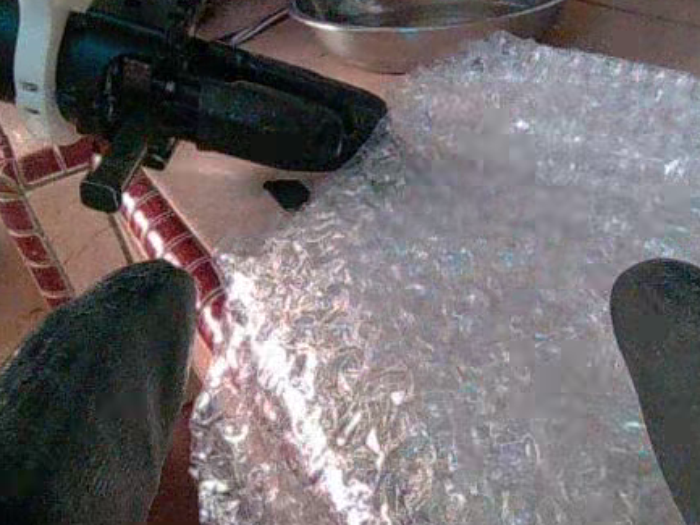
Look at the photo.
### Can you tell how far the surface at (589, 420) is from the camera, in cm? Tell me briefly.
The depth of the surface at (589, 420) is 12.1 cm.

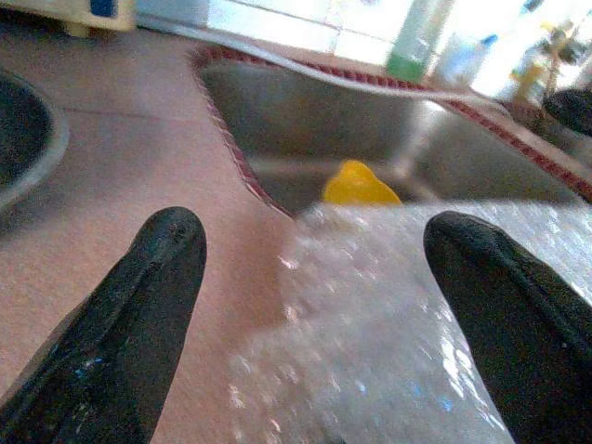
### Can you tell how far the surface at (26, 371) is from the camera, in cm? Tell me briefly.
The depth of the surface at (26, 371) is 5.6 cm.

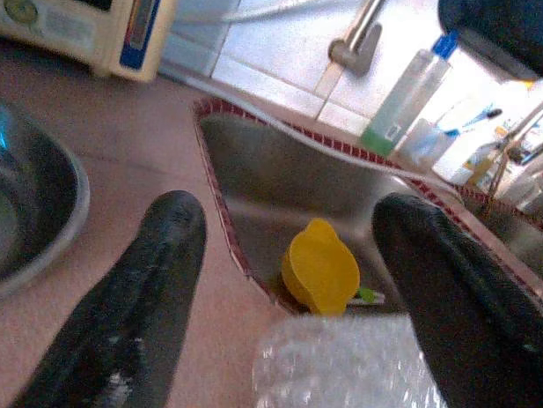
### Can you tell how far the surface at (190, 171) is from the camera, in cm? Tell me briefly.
The depth of the surface at (190, 171) is 28.2 cm.

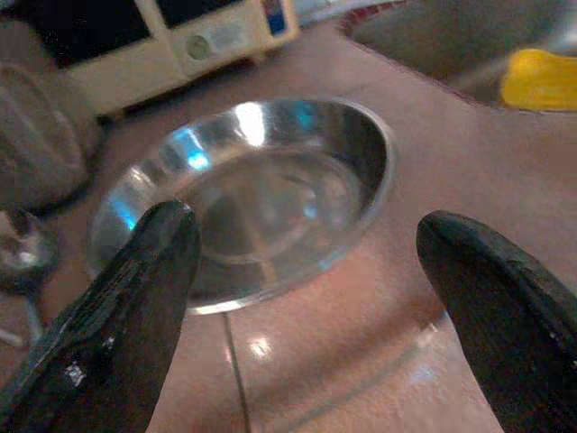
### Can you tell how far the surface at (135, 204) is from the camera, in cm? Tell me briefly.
The depth of the surface at (135, 204) is 21.4 cm.

